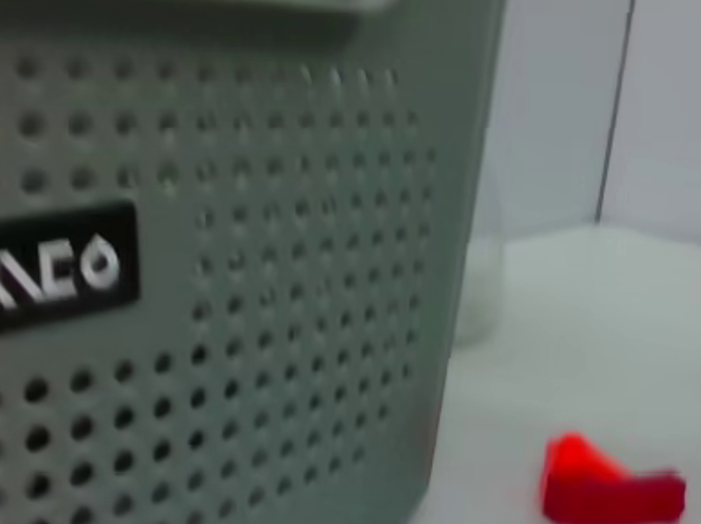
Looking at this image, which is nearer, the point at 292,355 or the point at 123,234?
the point at 123,234

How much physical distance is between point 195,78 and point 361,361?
9.7cm

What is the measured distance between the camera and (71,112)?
0.212 metres

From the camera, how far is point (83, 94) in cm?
21.3

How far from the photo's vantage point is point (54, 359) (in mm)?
220

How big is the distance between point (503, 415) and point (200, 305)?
0.785 ft

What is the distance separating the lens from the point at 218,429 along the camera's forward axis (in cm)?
25.8

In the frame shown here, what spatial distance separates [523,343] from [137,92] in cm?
37.4

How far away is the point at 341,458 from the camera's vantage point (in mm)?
298

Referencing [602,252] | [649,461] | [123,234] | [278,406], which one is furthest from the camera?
[602,252]

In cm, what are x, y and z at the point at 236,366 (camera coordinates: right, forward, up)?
(-2.7, 25.8, -2.5)

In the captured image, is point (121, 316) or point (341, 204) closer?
point (121, 316)

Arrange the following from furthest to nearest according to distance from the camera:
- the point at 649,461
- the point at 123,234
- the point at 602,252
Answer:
the point at 602,252 > the point at 649,461 > the point at 123,234

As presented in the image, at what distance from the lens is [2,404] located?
0.214 metres

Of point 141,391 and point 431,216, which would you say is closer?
point 141,391

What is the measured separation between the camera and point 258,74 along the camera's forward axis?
24.4cm

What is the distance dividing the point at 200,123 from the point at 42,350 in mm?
58

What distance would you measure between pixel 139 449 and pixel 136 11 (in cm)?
9.2

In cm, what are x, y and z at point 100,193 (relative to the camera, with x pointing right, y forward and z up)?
(-4.9, 22.0, 1.3)

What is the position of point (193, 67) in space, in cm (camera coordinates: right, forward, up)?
(-3.2, 23.1, 4.0)

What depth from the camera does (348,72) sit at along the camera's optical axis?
0.266m

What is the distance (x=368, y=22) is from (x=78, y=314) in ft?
0.327

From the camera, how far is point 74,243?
0.218 m
